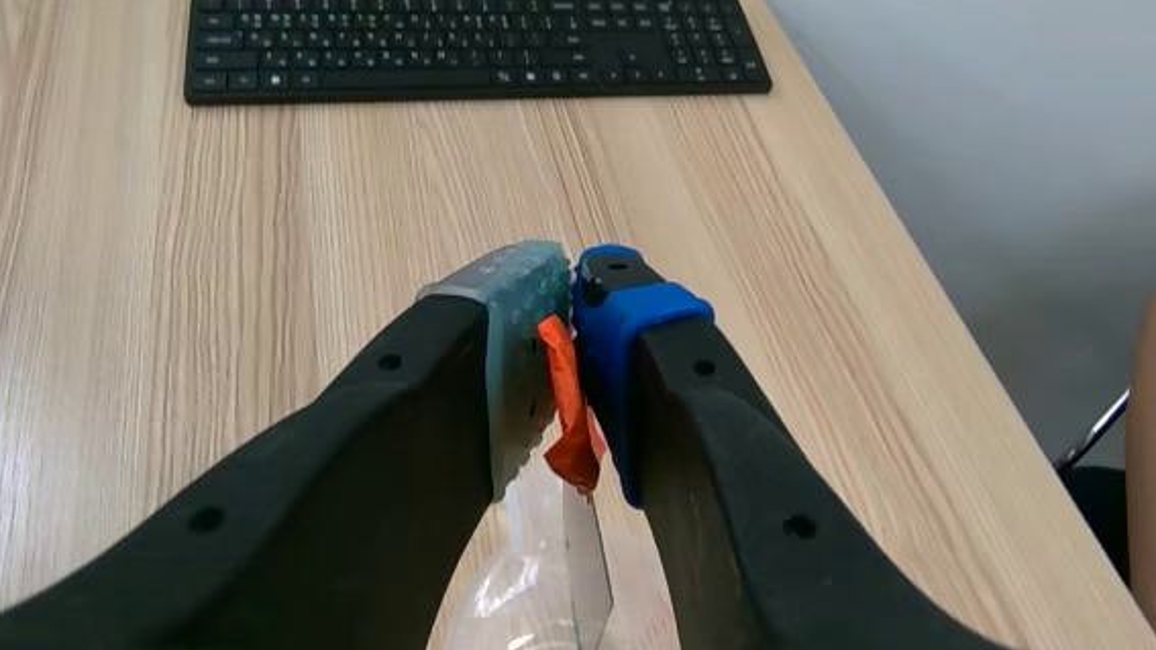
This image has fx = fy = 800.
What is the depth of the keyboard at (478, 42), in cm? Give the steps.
True span ≈ 40.8 cm
Edges: (188, 42), (755, 42)
Span in pixels = 755 - 188 = 567 px
Distance = focal length * true span / span in pixels = 800 * 40.8 / 567 = 57.6 cm
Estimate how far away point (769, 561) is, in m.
0.062
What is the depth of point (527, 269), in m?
0.115
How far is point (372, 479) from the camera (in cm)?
7.7
